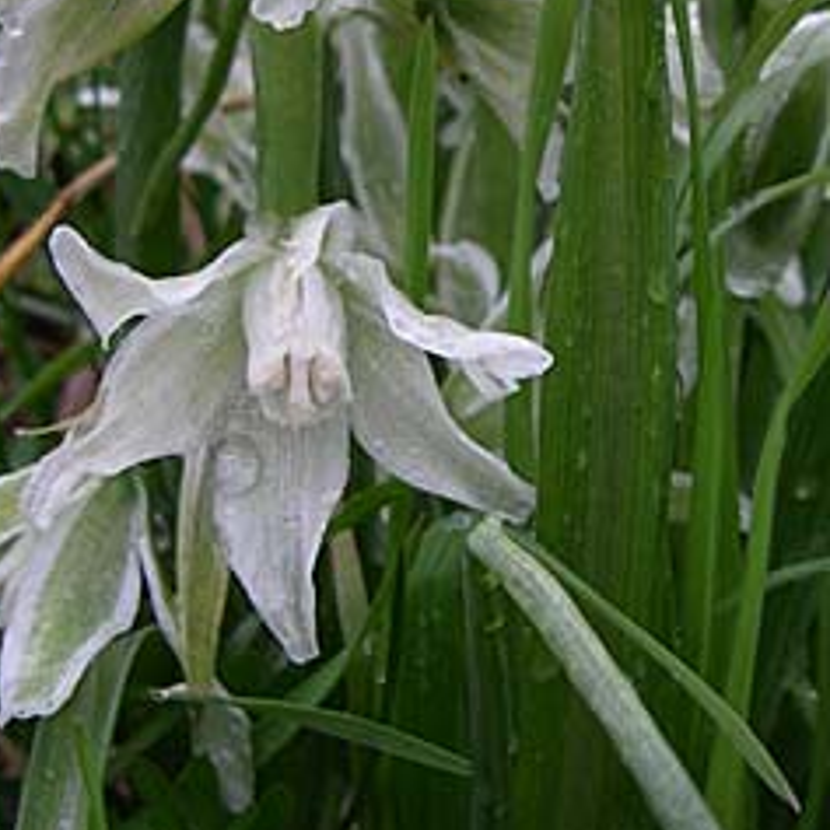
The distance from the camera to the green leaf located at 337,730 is 35.7 cm.
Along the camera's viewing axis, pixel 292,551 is 36.2 cm out.
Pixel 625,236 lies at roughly 35.0 cm from the camera.
